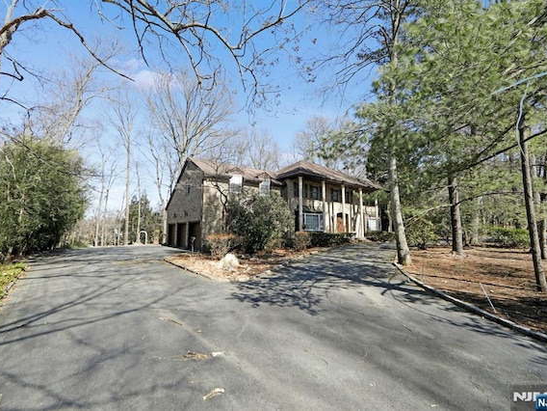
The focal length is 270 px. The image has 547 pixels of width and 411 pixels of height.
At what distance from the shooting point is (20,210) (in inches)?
419

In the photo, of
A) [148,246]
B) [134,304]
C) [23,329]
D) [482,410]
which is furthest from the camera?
[148,246]

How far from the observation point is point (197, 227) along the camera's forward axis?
18957 millimetres

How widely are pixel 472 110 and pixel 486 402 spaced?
437 cm

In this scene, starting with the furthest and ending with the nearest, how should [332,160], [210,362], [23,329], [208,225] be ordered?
[208,225]
[332,160]
[23,329]
[210,362]

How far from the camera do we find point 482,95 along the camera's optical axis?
4.35 m

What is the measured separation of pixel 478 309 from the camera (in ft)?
18.5

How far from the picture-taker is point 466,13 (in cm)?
401

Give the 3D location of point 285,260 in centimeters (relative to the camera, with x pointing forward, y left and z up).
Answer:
(1208, -51, -251)

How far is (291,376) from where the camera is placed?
10.7ft

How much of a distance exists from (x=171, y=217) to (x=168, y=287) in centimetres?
1663

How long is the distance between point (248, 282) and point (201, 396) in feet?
18.6

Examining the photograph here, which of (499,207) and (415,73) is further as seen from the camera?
(499,207)

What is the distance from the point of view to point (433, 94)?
4.78 metres

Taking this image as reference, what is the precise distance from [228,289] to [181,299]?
1.39m

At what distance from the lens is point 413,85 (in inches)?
192

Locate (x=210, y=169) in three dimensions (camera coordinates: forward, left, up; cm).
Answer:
(1884, 454, 257)

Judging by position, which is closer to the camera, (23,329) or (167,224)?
(23,329)

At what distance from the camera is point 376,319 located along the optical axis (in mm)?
5272

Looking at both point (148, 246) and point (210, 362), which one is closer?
point (210, 362)

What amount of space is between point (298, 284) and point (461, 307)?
4.00 metres

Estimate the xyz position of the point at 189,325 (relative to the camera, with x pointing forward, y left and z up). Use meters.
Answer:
(4.82, 1.55, -2.19)

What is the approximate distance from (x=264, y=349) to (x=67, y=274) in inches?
342
